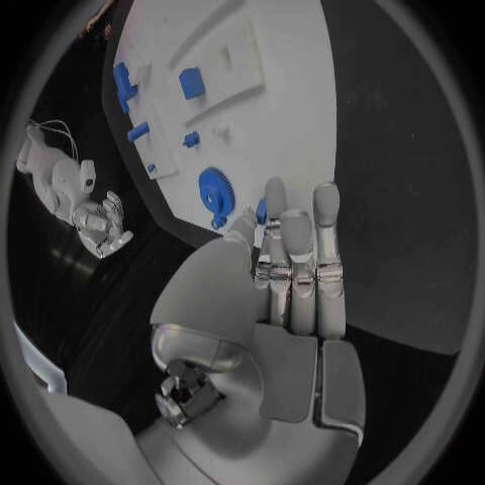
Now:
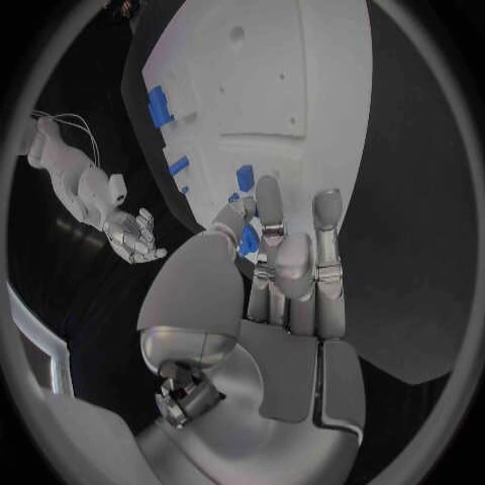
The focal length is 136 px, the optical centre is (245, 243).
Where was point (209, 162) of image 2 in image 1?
[166, 113]
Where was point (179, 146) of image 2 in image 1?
[142, 117]
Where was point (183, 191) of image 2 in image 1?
[150, 170]
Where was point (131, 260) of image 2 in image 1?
[99, 253]
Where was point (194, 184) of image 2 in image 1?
[157, 154]
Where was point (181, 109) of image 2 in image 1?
[136, 67]
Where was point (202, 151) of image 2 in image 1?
[159, 106]
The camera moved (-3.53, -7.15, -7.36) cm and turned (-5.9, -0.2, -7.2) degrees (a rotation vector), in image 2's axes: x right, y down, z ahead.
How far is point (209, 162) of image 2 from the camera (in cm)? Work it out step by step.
Match in image 1: (166, 113)
Lens distortion: too large to triangulate
Depth ≈ 19.9 cm
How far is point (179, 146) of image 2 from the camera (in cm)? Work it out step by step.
Match in image 1: (142, 117)
Lens distortion: too large to triangulate
Depth ≈ 22.5 cm
